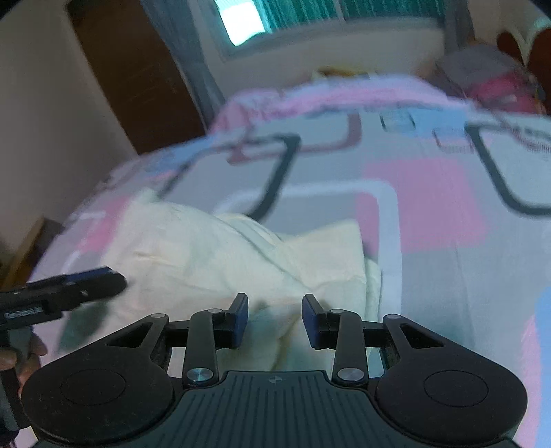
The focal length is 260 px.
The camera is separated from the surface at <407, 223> by 25.0 centimeters.
Between the surface at <455, 57> and the surface at <133, 137>, the distance is 268.8 centimeters.
The camera sees the surface at <89, 99> at a depth of 162.4 centimeters.
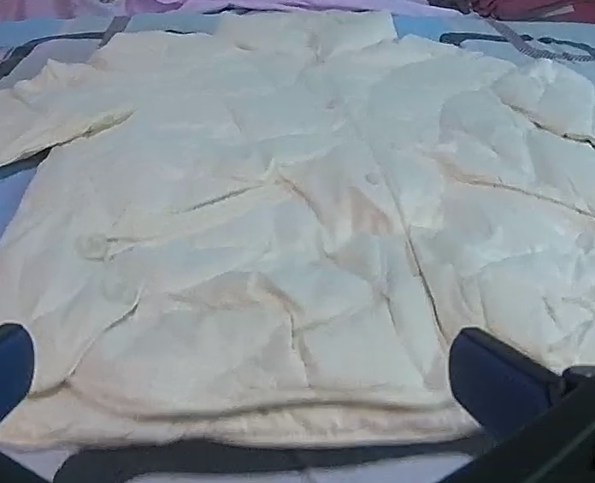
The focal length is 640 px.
The camera is separated from the surface at <441, 411> by 30.4 centimeters.
Between the surface at <375, 191> and the surface at <362, 292>, the distance is 11.4 centimeters.
The camera sees the surface at <272, 21> at a depth of 73.1 centimeters.
